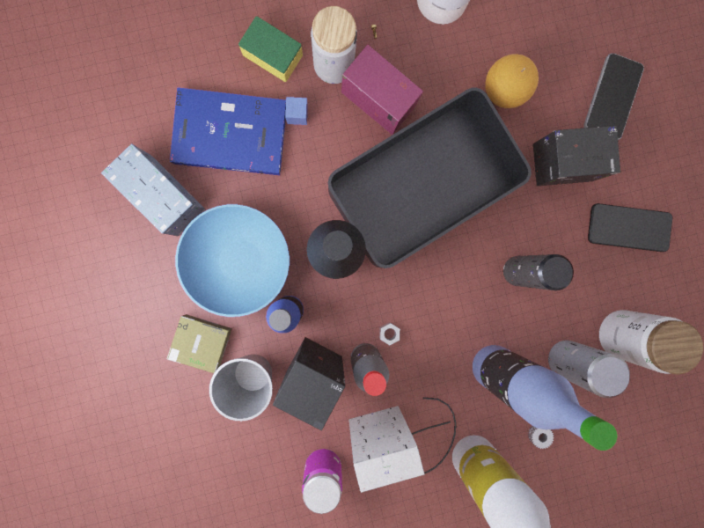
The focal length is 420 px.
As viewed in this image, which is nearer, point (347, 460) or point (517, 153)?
point (517, 153)

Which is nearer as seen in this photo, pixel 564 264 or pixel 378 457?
pixel 378 457

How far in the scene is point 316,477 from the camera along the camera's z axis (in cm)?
63.6

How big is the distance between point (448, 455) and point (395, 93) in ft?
2.01

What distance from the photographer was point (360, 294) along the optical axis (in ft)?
2.41

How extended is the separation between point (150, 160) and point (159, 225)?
107 mm

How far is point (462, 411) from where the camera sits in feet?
2.43

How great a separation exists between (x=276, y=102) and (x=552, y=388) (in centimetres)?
59.3

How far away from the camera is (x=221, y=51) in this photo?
0.72 metres

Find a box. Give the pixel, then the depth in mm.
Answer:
(199, 343), 694 mm

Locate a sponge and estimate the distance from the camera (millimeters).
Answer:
(271, 48), 689 millimeters

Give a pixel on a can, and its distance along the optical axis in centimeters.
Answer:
(539, 271), 61.4 centimeters

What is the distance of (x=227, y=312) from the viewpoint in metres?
0.67

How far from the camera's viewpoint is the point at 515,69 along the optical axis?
0.67m

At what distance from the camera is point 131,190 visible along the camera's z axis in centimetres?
64.5

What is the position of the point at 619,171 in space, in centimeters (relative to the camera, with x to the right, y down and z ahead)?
(42.5, -14.8, 67.6)

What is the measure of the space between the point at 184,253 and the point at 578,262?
67.2 cm

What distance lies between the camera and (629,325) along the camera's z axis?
26.90 inches

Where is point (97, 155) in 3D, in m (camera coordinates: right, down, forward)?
(-0.427, -0.182, 0.712)
